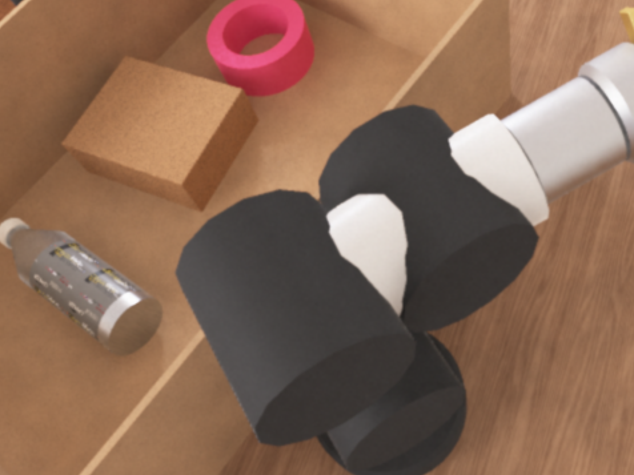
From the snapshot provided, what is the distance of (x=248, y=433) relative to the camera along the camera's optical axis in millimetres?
673

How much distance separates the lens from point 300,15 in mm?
835

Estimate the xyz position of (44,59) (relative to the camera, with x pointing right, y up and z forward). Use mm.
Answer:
(-280, 185, 805)

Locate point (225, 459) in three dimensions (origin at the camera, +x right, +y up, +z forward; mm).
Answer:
(-79, -195, 663)

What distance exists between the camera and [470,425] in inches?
24.77

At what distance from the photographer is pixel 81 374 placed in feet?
2.437

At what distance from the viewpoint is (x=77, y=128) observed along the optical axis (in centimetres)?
82.1

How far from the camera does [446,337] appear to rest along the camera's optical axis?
2.202 ft

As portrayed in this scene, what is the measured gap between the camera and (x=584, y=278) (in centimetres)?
66.4

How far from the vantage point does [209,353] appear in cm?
55.6

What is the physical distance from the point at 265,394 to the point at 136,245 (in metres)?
0.454

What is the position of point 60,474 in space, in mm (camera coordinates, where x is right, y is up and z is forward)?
(-230, -215, 699)

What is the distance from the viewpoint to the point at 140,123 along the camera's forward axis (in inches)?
31.63
